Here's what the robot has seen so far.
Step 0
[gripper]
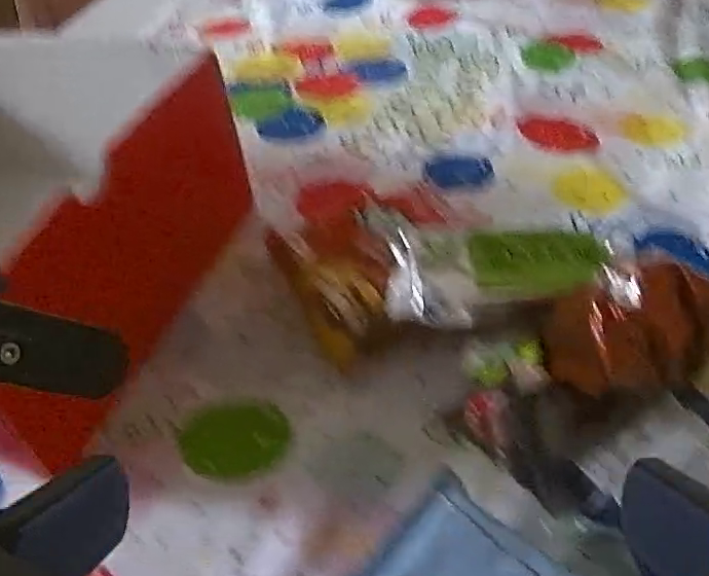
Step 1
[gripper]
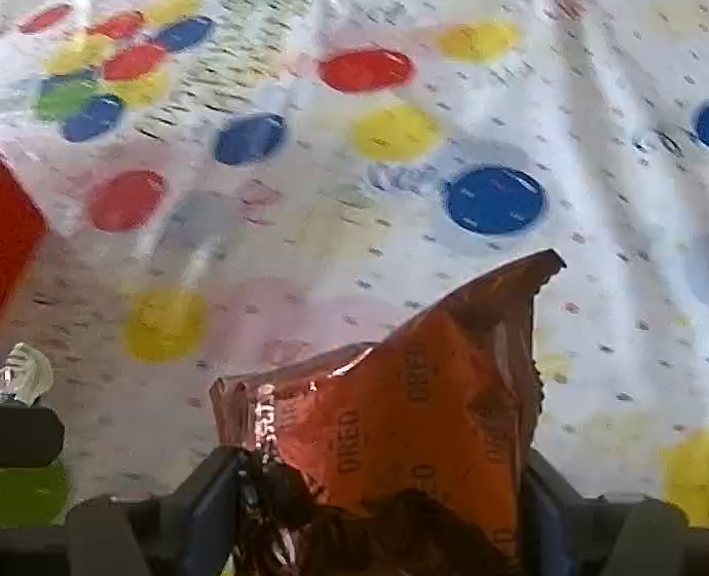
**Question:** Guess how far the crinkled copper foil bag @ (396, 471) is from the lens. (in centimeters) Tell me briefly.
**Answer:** 12.0 centimetres, roughly.

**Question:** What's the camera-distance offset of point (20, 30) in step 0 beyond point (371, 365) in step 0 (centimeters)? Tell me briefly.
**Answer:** 52.4 centimetres behind.

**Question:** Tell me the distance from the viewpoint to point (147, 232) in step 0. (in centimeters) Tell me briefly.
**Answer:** Point (147, 232) in step 0 sits about 36.2 centimetres away.

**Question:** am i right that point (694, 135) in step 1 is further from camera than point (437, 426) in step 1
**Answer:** Yes

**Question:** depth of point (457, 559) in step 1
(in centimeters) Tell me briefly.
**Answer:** Looks like 11.6 centimetres.

